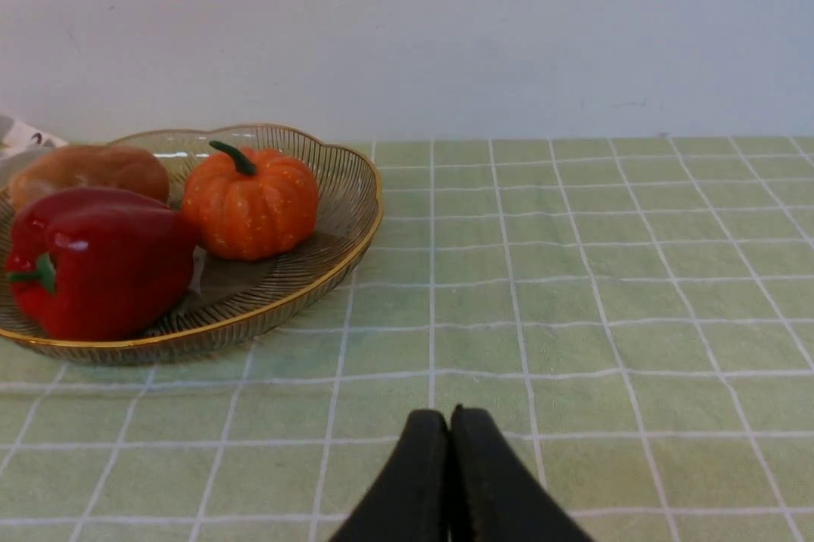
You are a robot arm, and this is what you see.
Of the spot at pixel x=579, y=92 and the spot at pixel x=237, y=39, the spot at pixel x=237, y=39 is higher.
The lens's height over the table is 233 millimeters.
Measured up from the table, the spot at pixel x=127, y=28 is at 101 millimeters.
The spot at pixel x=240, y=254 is 19 millimeters above the table.
